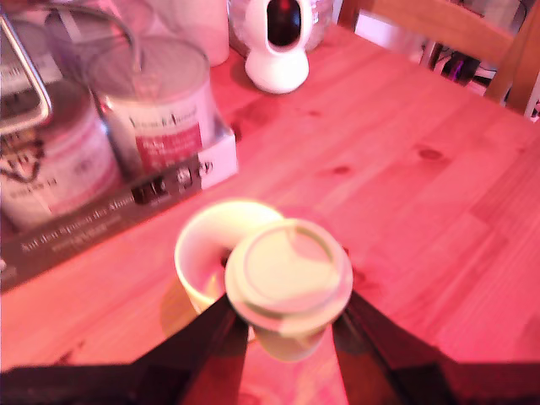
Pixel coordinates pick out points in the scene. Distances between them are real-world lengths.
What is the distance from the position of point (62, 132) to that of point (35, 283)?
0.140 m

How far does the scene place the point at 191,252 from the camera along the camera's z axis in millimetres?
273

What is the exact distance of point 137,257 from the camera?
1.117ft

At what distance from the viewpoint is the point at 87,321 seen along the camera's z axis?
303 mm

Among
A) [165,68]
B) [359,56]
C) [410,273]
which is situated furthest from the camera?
[359,56]

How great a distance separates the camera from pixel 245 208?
0.283 meters

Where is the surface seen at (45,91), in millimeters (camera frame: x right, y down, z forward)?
(-154, -78, 260)

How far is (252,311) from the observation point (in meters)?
0.102

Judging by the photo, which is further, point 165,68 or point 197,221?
point 165,68

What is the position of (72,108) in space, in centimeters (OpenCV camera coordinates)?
(-14.6, -7.1, 27.8)

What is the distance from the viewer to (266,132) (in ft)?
1.492

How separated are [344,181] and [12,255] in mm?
307

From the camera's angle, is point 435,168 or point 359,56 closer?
point 435,168

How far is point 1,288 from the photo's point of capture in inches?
12.17

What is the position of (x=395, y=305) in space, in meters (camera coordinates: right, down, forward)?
(0.103, 0.085, 0.322)

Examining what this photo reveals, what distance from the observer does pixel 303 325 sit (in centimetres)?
10.0

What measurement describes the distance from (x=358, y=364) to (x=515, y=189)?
0.404 m

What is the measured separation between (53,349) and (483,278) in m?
0.361

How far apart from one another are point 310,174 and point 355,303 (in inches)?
12.39

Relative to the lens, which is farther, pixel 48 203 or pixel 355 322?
pixel 48 203

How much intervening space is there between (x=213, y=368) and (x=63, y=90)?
0.278 m

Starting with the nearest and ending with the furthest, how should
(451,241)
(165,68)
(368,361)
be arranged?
(368,361)
(165,68)
(451,241)

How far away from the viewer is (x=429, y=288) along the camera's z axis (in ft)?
1.095
